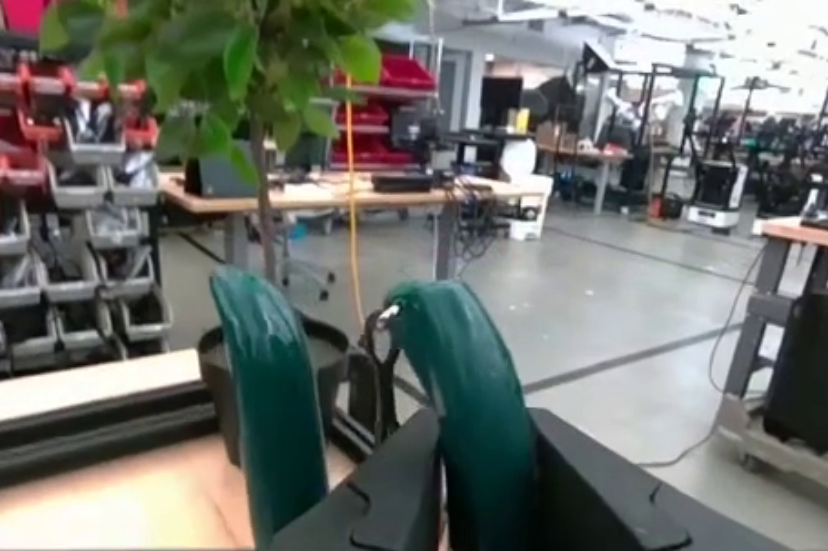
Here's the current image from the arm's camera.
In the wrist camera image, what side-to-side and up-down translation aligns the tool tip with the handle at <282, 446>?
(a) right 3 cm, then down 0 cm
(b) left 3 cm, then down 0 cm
b

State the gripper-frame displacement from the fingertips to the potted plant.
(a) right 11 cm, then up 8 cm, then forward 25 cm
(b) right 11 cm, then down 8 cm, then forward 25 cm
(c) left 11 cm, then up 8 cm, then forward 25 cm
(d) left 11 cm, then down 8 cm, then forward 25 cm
c

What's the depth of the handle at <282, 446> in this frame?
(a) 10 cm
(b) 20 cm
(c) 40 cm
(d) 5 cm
a

